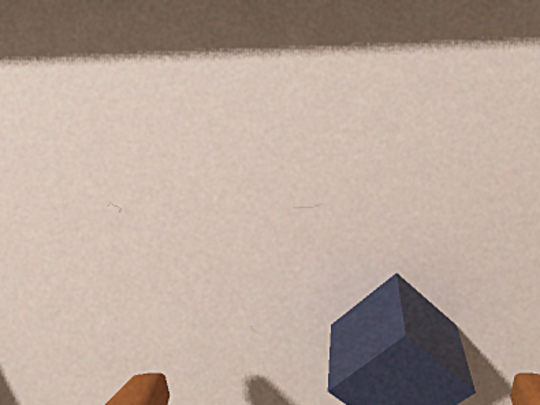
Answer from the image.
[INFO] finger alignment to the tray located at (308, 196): left by 7 mm; up by 35 mm
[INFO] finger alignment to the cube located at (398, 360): right by 12 mm; up by 8 mm
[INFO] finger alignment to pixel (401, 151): right by 13 mm; up by 45 mm
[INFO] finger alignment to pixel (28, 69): left by 60 mm; up by 61 mm
